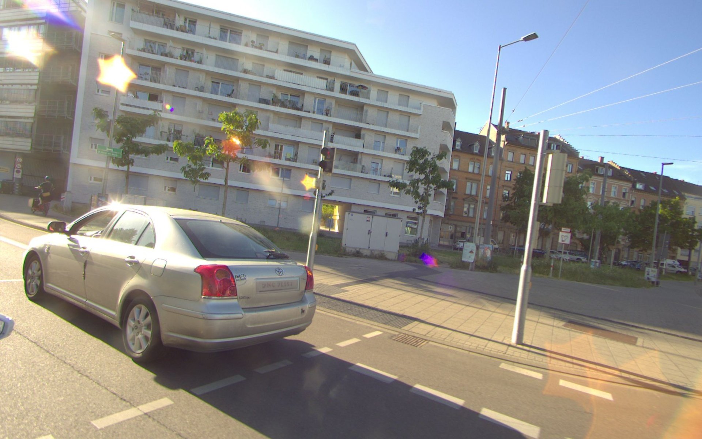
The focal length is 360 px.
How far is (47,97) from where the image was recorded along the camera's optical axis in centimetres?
3748

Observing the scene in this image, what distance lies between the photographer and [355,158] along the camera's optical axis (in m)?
43.2

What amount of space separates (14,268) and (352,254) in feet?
36.4

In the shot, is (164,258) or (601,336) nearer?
(164,258)

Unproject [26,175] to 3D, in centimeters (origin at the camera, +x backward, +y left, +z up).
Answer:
(-4214, 3805, 606)

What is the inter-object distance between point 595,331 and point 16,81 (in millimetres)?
52440

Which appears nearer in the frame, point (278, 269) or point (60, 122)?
point (278, 269)

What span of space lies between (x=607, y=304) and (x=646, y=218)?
56.0 m

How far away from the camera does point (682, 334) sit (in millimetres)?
8538

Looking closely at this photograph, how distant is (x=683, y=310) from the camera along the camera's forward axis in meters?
13.1

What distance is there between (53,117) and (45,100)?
11.4ft

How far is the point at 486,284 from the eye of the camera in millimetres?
12944

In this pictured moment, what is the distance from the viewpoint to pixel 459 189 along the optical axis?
61839 millimetres

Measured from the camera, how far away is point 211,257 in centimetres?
324

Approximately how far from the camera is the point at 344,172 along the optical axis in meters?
41.4

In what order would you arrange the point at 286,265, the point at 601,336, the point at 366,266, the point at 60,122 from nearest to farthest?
the point at 286,265 → the point at 601,336 → the point at 366,266 → the point at 60,122

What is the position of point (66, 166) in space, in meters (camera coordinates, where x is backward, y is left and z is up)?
(-44.62, 35.34, 7.51)

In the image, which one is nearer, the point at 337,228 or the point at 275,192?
the point at 275,192

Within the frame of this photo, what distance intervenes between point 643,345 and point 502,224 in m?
60.7

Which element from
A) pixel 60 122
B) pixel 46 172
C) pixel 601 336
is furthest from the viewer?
pixel 46 172

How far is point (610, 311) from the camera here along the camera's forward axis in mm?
10608

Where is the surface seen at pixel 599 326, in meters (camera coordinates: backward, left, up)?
(-8.20, -5.62, -2.13)

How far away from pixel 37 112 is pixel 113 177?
375 inches
